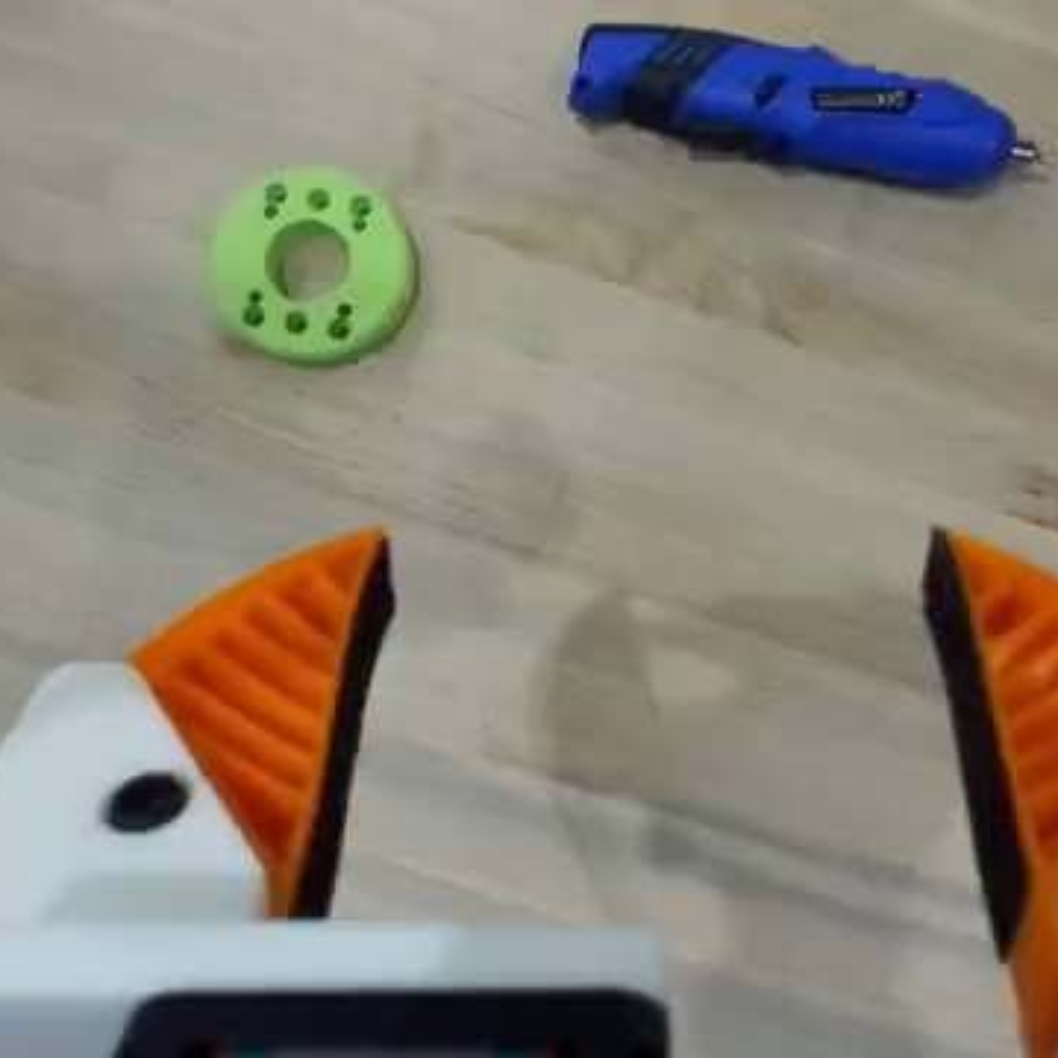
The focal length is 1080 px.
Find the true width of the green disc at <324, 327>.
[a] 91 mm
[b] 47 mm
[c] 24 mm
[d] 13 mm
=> [a] 91 mm
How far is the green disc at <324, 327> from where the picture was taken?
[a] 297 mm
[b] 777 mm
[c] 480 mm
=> [c] 480 mm
